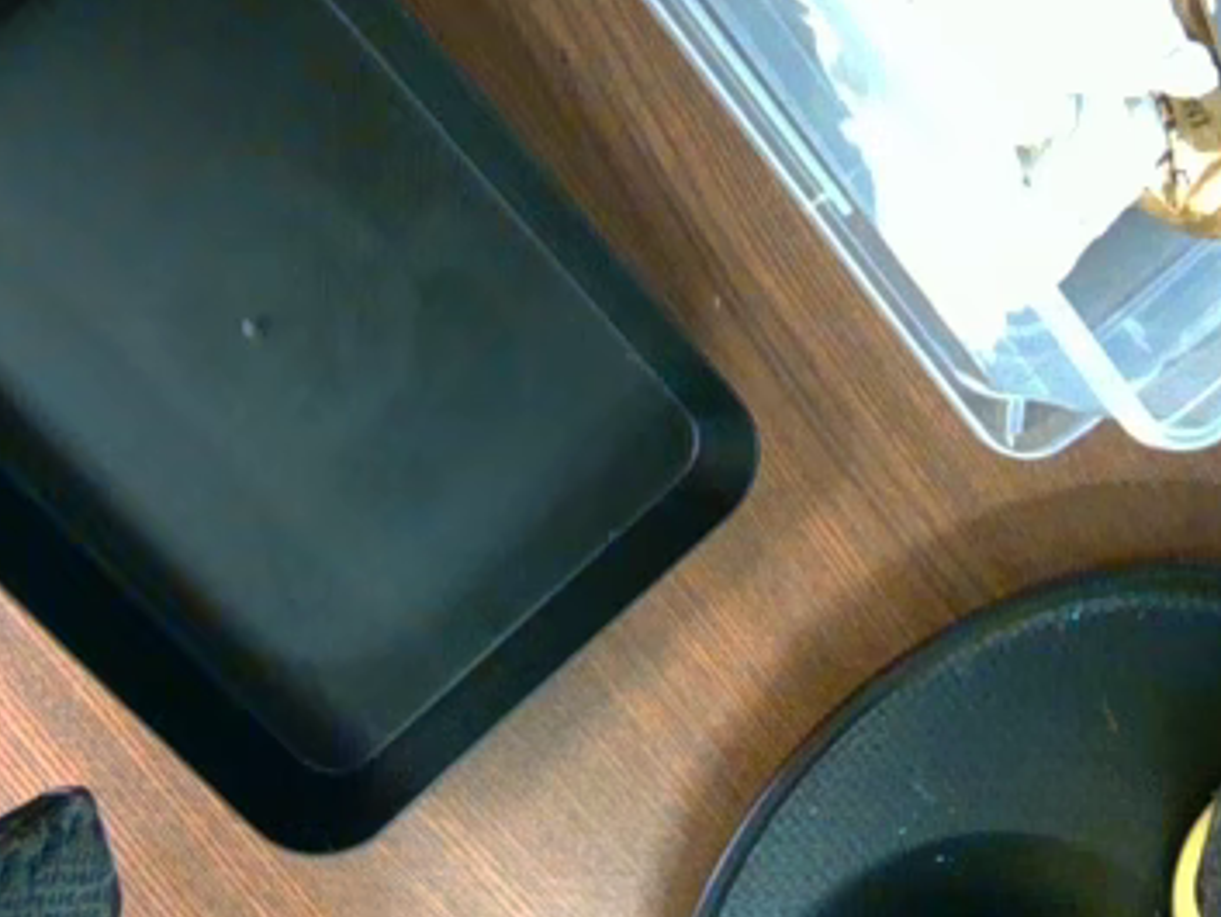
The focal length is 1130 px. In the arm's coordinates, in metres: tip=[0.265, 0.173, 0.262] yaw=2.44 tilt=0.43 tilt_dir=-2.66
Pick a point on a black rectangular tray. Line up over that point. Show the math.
Black rectangular tray: at (77, 174)
Where the gripper would land: (519, 506)
Error right in the image ≈ -0.131 m
Error up in the image ≈ 0.101 m
Image right, in the arm's axes = (cos(yaw), sin(yaw)) = (cos(2.44), sin(2.44)) = (-0.764, 0.645)
Image up, in the arm's axes = (-sin(yaw), cos(yaw)) = (-0.645, -0.764)
Move = error right × image right + error up × image up = -0.131 × (-0.764, 0.645) + 0.101 × (-0.645, -0.764) = (0.035, -0.162) m
New position = tip + move = (0.265, 0.173) + (0.035, -0.162) = (0.300, 0.011) m
Distance to move = √(0.035² + (-0.162)²) = 0.166 m
Already lined up (within 0.02 m)? 0.166 ≥ 0.02, so no
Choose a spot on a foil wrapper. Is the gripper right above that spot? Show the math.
Foil wrapper: at (1198, 198)
Where the gripper would land: (519, 506)
Error right in the image ≈ 0.219 m
Error up in the image ≈ 0.102 m
Image right, in the arm's axes = (cos(yaw), sin(yaw)) = (cos(2.44), sin(2.44)) = (-0.764, 0.645)
Image up, in the arm's axes = (-sin(yaw), cos(yaw)) = (-0.645, -0.764)
Move = error right × image right + error up × image up = 0.219 × (-0.764, 0.645) + 0.102 × (-0.645, -0.764) = (-0.233, 0.063) m
New position = tip + move = (0.265, 0.173) + (-0.233, 0.063) = (0.032, 0.236) m
Distance to move = √((-0.233)² + 0.063²) = 0.241 m
Lined up (within 0.02 m)? 0.241 ≥ 0.02, so no
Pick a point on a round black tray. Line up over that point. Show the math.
Round black tray: at (990, 797)
Where the gripper would land: (519, 506)
Error right in the image ≈ 0.165 m
Error up in the image ≈ -0.105 m
Image right, in the arm's axes = (cos(yaw), sin(yaw)) = (cos(2.44), sin(2.44)) = (-0.764, 0.645)
Image up, in the arm's axes = (-sin(yaw), cos(yaw)) = (-0.645, -0.764)
Move = error right × image right + error up × image up = 0.165 × (-0.764, 0.645) + (-0.105) × (-0.645, -0.764) = (-0.058, 0.187) m
New position = tip + move = (0.265, 0.173) + (-0.058, 0.187) = (0.207, 0.360) m
Distance to move = √((-0.058)² + 0.187²) = 0.196 m
Already lined up (within 0.02 m)? 0.196 ≥ 0.02, so no
